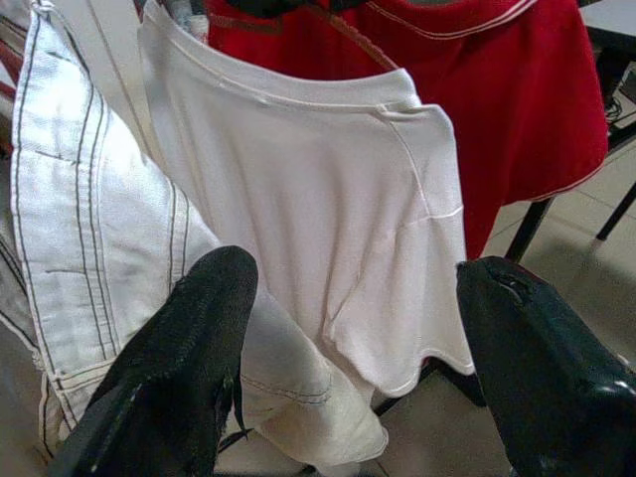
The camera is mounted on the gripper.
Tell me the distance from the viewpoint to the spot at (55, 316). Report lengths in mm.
175 mm

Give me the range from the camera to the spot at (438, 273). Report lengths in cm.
32.2 cm

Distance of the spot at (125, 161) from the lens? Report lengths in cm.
16.8 cm

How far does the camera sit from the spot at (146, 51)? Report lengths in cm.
41.3 cm

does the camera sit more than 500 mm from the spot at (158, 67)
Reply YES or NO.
NO

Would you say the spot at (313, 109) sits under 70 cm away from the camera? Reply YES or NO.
YES

